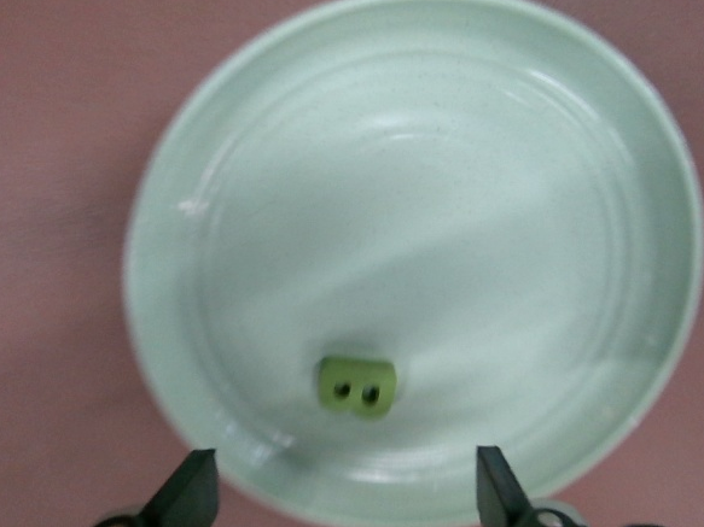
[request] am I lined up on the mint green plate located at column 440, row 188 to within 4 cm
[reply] No.
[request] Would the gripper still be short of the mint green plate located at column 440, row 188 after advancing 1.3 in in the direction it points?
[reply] No.
